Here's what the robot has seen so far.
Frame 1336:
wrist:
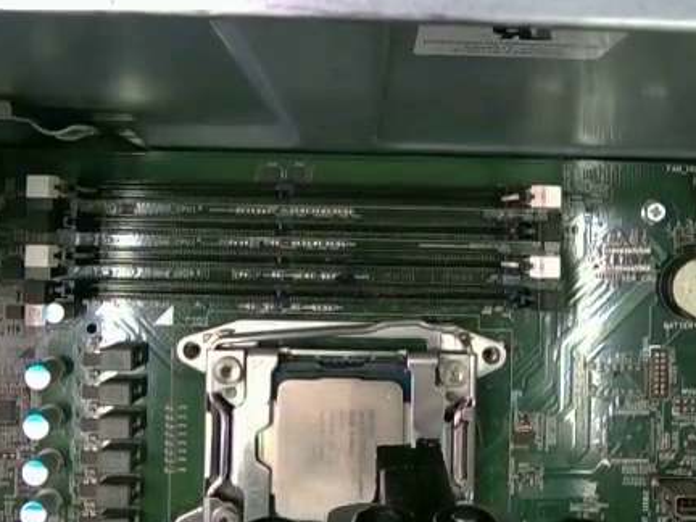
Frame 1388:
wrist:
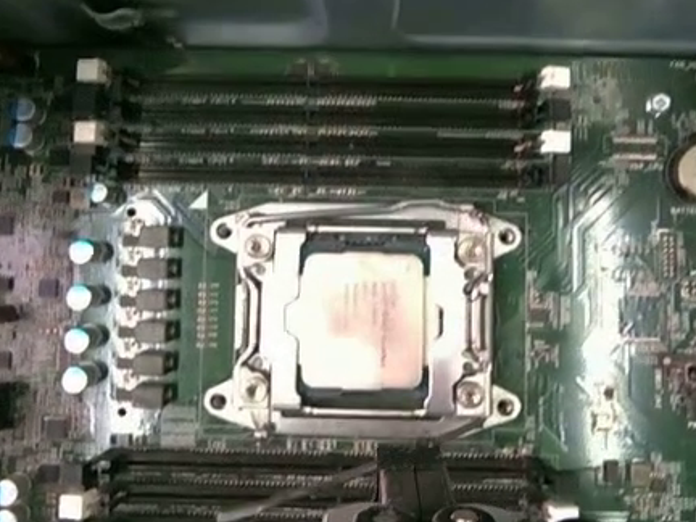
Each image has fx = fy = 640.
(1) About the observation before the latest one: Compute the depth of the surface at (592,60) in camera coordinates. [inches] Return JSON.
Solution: {"value_in": 4.0}
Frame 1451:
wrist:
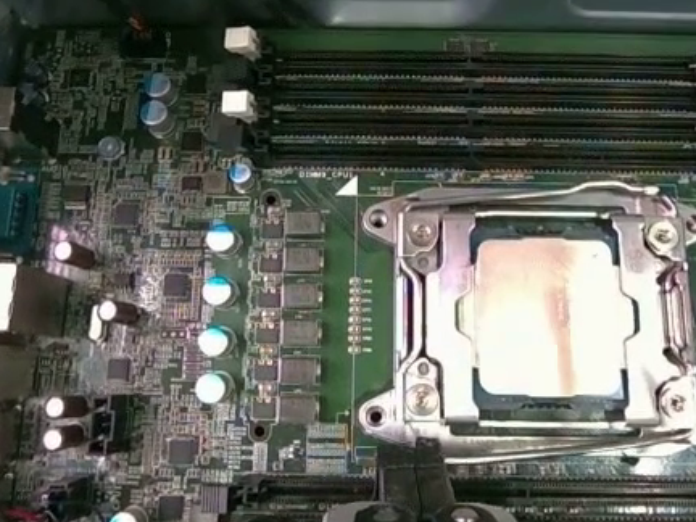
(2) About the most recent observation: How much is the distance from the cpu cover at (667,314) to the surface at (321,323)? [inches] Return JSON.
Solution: {"value_in": 3.8}
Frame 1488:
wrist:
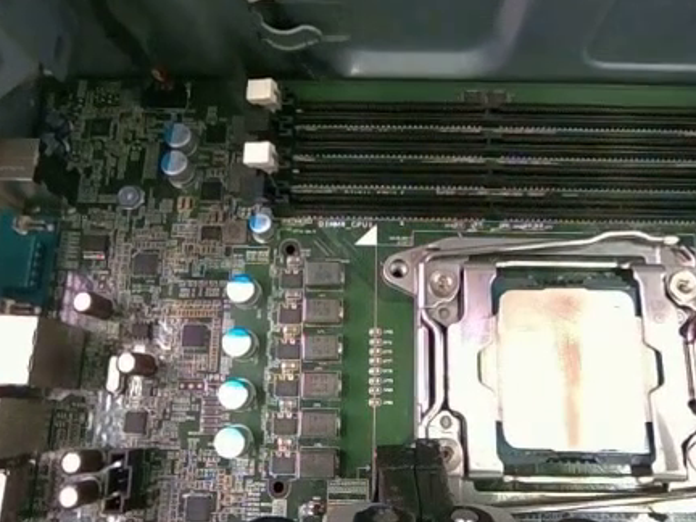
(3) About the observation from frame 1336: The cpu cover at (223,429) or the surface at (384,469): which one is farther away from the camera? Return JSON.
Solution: {"value": "cpu cover at (223,429)"}
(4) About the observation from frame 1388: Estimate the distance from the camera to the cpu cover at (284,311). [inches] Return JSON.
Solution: {"value_in": 8.2}
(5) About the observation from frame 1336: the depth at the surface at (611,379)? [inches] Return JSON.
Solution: {"value_in": 8.0}
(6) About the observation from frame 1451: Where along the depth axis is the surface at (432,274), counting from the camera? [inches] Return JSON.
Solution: {"value_in": 7.1}
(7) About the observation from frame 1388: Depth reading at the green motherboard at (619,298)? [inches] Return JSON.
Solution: {"value_in": 8.3}
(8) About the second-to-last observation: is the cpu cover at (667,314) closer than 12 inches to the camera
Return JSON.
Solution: {"value": true}
